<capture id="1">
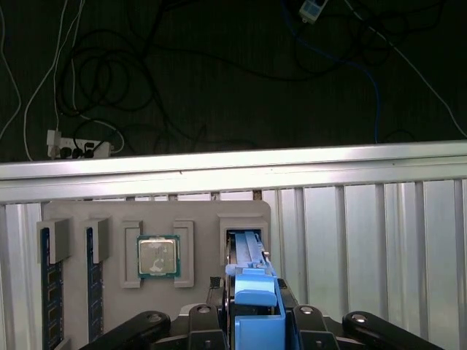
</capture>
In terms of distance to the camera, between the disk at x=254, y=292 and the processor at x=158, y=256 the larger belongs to the processor.
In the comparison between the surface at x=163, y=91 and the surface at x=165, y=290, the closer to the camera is the surface at x=165, y=290.
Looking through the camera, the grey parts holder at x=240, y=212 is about 26.6 cm away.
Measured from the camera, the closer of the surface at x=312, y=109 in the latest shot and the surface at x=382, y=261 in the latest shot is the surface at x=382, y=261 in the latest shot.
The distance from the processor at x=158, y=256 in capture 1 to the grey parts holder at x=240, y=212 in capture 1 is 8.3 cm.
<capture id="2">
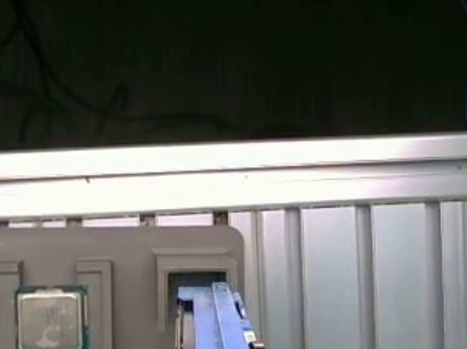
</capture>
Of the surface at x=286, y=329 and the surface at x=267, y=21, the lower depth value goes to the surface at x=286, y=329.
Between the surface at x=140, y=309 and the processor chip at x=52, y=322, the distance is 4.6 cm.
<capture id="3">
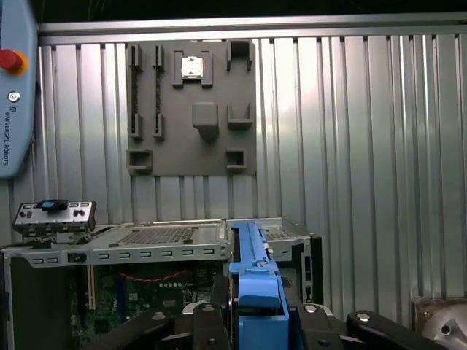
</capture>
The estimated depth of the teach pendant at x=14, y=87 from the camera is 42.8 cm.
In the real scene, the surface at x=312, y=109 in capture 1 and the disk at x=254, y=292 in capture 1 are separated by 107.4 cm, point to point.
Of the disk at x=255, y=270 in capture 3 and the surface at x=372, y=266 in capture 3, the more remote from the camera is the surface at x=372, y=266 in capture 3.
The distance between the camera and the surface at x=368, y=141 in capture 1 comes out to 112.1 cm.
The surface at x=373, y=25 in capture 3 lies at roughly 48.2 cm from the camera.
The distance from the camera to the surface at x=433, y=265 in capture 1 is 28.4 cm.
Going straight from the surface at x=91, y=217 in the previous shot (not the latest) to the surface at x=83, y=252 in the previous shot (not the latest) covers 2.1 cm.
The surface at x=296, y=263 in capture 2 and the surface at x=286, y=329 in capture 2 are 3.7 cm apart.
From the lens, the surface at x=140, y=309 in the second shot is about 31.9 cm away.
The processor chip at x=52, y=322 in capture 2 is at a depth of 30.4 cm.
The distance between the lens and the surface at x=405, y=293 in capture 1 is 28.3 cm.
